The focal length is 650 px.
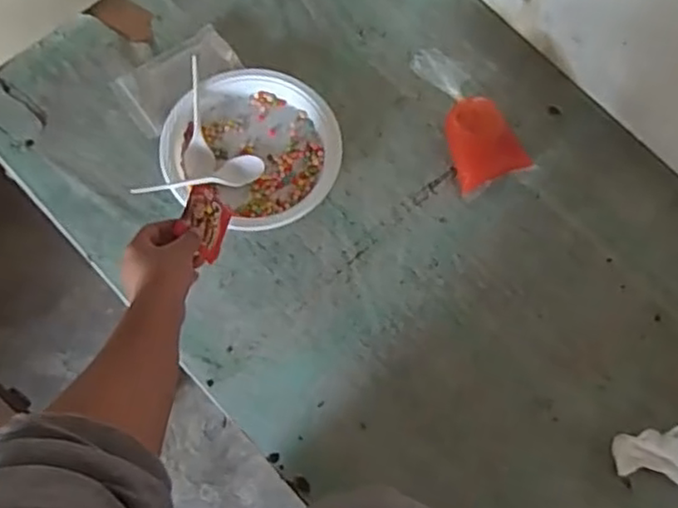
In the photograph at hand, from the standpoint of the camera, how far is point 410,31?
89.8cm

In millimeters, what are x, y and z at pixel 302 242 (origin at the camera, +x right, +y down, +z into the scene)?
(-42, -8, 780)

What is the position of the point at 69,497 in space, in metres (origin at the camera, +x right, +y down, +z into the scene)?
(-0.140, 0.128, 0.327)

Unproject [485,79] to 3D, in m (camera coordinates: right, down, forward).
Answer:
(0.188, -0.214, 0.872)

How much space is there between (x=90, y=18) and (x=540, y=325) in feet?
2.237

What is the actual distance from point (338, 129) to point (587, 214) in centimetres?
32.0

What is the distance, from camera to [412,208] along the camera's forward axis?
797mm

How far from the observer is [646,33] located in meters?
0.750

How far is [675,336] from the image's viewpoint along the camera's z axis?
728 millimetres

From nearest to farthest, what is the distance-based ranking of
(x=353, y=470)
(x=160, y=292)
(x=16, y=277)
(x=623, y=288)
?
(x=160, y=292), (x=353, y=470), (x=623, y=288), (x=16, y=277)

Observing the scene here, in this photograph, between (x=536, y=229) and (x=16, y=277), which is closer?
(x=536, y=229)

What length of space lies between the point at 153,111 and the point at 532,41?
1.615ft

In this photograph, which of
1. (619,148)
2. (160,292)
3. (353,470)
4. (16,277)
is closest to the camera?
(160,292)

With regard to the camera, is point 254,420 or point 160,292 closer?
point 160,292

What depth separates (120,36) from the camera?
0.887 m

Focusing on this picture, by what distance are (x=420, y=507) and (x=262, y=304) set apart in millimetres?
350

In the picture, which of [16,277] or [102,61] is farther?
[16,277]

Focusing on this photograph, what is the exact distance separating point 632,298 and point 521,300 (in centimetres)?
13.0

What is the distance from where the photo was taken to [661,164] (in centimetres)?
82.6

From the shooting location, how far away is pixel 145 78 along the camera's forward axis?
853mm

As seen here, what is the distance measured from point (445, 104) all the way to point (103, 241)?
17.63 inches

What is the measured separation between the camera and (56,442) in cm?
37.9

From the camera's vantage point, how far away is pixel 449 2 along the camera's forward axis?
0.919 meters
